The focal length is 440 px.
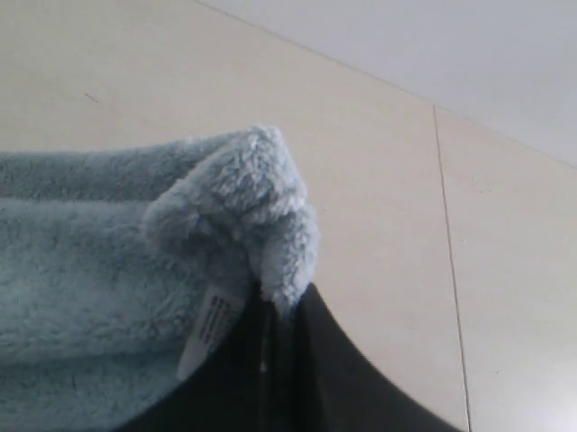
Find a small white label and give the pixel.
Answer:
(209, 328)

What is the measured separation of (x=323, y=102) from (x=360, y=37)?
0.366 ft

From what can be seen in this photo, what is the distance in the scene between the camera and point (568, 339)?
58.7cm

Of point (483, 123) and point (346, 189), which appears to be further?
point (483, 123)

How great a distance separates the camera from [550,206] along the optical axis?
717 mm

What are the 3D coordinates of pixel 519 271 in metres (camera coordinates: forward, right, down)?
(0.614, 0.318, 0.102)

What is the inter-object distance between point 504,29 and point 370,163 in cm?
25.1

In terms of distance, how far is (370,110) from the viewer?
0.665 m

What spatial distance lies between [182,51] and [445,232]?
0.420 metres

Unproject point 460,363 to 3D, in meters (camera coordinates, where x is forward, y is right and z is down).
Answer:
(0.501, 0.193, 0.186)

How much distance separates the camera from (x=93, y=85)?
49.7 centimetres

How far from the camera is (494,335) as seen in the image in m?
0.540

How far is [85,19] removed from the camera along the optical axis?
1.775 feet

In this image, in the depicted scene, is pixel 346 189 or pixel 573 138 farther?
pixel 573 138

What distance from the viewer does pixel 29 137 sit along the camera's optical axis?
438mm

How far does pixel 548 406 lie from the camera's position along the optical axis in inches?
20.50

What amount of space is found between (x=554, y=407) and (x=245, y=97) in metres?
0.530

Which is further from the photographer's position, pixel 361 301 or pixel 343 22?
pixel 343 22
